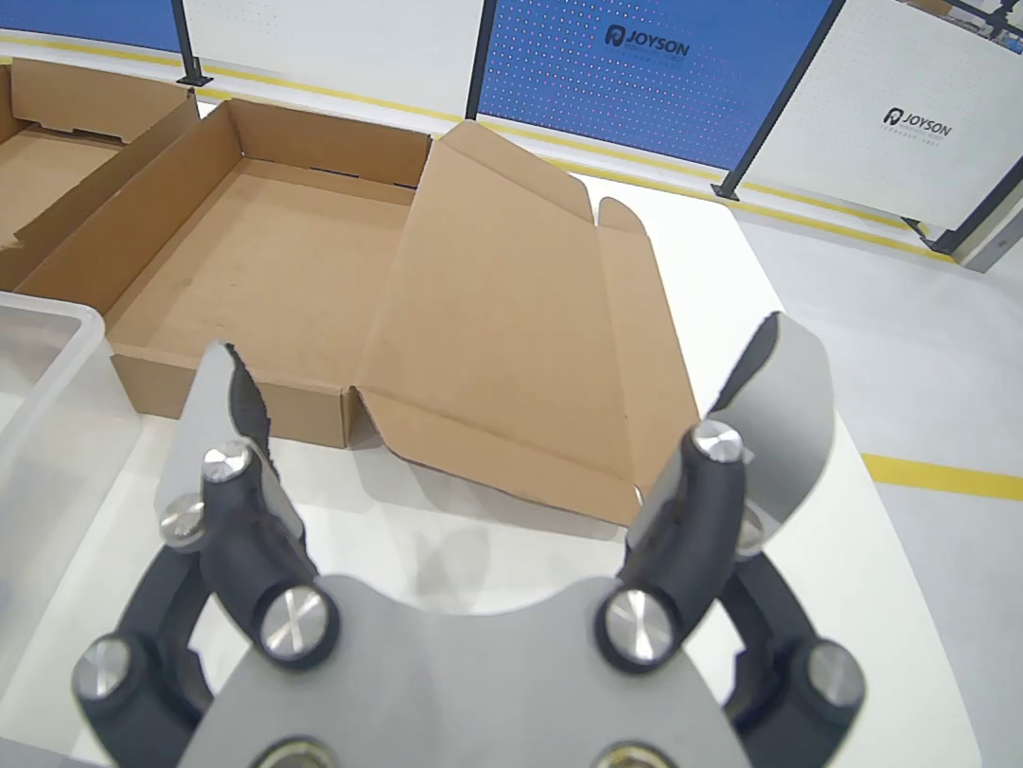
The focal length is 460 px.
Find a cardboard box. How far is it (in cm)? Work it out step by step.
Position in the image: (502, 337)
Edge pixels: (90, 216), (680, 354)
Size in the image = sqrt((680 - 90)^2 + (354 - 216)^2) = 606 px
True size: about 48.1 cm
Distance = focal length * true size / size in the image = 460 * 48.1 / 606 = 36.5 cm
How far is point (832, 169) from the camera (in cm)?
229.7
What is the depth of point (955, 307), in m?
2.029
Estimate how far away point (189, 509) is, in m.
0.078
